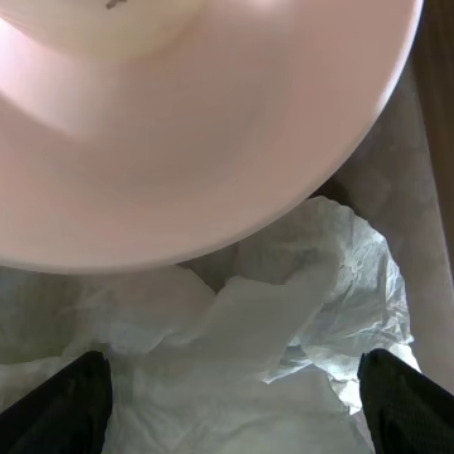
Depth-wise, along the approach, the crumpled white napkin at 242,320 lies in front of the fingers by 0.4 inches.
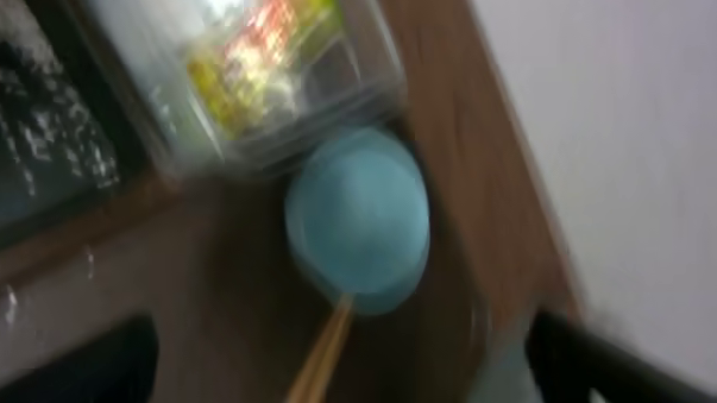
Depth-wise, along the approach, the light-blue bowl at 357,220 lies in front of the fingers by 7.0 inches.
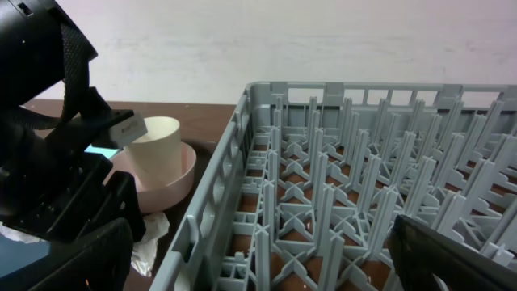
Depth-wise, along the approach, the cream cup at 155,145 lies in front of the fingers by 8.0 inches.
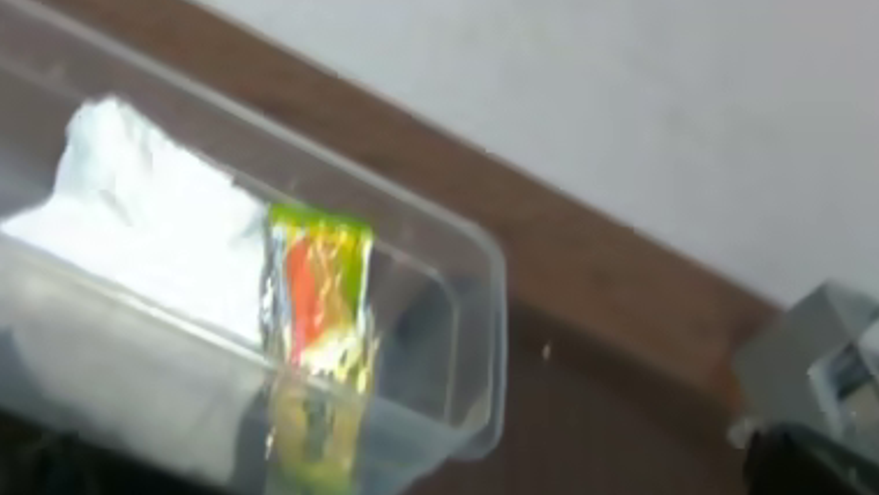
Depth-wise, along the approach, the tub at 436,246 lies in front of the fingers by 10.2 inches.
